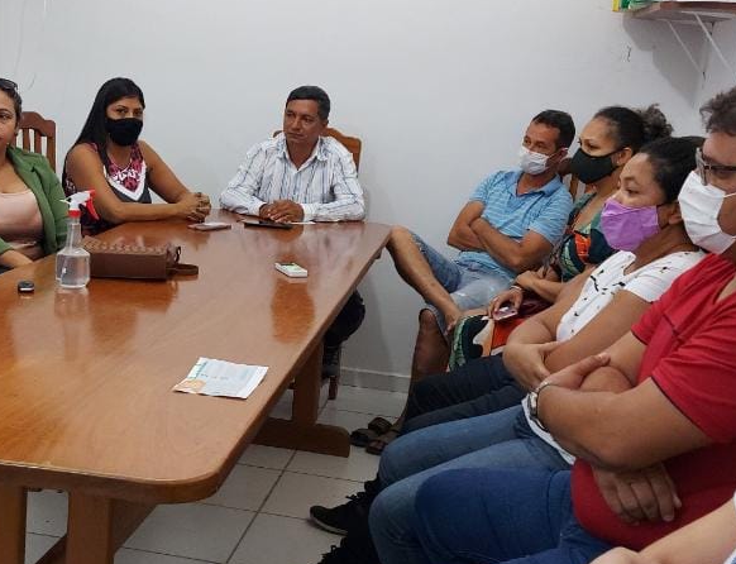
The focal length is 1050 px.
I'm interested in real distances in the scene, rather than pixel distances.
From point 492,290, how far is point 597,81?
107 cm

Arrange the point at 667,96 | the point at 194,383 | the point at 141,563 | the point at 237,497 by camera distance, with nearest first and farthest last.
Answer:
1. the point at 194,383
2. the point at 141,563
3. the point at 237,497
4. the point at 667,96

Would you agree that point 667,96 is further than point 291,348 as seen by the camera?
Yes

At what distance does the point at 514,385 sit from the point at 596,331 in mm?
638

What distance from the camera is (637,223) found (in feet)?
7.77

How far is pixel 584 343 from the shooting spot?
2.25 metres

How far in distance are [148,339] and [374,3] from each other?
103 inches

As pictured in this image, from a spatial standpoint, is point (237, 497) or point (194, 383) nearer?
point (194, 383)

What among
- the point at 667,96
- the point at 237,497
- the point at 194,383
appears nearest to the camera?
the point at 194,383

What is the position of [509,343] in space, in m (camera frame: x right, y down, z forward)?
(0.32, 0.14, 2.48)

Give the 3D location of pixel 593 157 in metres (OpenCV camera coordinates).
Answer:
(0.70, -0.39, 3.41)

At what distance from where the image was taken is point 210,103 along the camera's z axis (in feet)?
15.0

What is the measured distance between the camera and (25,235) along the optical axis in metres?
3.28

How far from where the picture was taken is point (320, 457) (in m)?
3.77

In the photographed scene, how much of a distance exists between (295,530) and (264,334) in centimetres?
101

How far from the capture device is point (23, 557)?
172 centimetres

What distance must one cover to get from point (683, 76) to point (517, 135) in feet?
2.21

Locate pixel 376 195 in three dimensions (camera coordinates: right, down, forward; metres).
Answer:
(0.03, -0.37, 4.58)

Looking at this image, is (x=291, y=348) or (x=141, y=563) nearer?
(x=291, y=348)

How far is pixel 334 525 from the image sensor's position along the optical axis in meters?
3.10

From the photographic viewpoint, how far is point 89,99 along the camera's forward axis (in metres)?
4.63

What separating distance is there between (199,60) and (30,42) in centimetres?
79

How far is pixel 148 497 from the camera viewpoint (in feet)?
4.65
